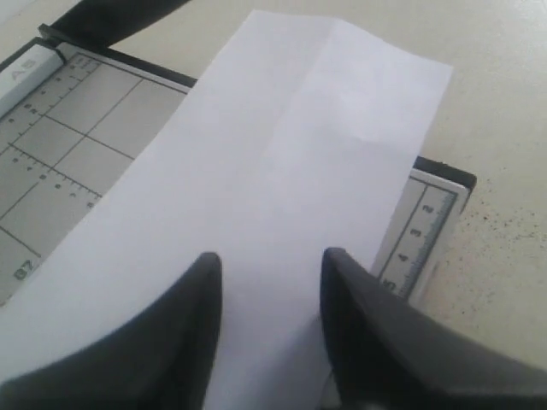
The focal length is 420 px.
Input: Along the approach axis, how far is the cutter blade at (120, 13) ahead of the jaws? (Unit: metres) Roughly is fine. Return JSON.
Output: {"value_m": 0.10}
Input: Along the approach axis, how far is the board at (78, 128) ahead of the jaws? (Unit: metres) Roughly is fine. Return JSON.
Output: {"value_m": 0.09}
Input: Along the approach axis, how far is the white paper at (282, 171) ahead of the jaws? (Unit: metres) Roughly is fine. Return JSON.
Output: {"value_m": 0.05}
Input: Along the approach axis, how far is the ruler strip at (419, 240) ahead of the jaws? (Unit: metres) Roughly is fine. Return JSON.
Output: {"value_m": 0.02}
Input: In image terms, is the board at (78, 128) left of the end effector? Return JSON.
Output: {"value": true}
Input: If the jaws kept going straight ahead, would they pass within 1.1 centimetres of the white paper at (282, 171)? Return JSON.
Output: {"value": false}
